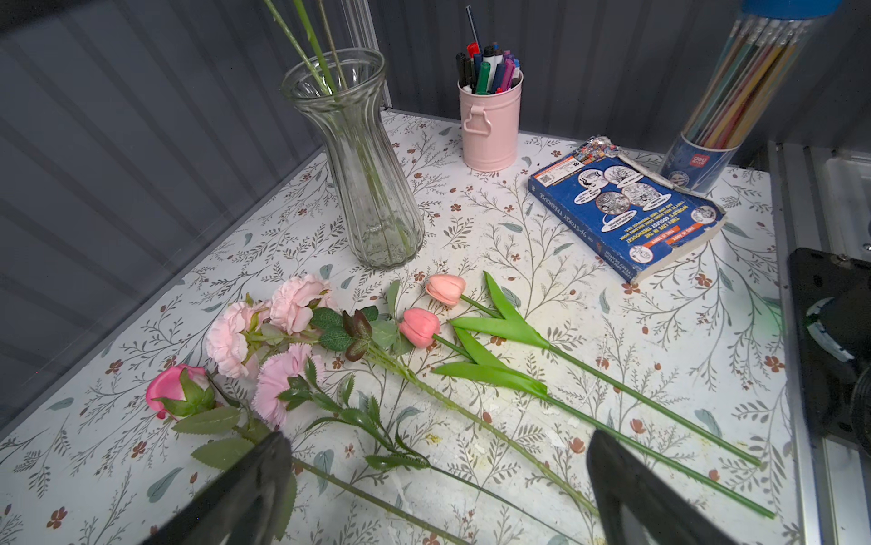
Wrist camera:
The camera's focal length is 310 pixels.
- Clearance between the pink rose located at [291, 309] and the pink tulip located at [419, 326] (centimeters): 9.3 cm
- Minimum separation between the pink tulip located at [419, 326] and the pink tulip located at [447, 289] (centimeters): 2.2 cm
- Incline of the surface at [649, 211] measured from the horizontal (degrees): 4 deg
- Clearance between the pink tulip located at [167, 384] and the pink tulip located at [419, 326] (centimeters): 20.8 cm
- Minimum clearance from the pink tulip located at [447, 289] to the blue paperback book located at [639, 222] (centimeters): 16.0 cm
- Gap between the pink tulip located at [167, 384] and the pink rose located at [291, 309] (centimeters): 8.6 cm
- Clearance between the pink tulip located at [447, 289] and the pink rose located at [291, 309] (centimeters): 11.3 cm
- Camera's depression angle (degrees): 52 deg
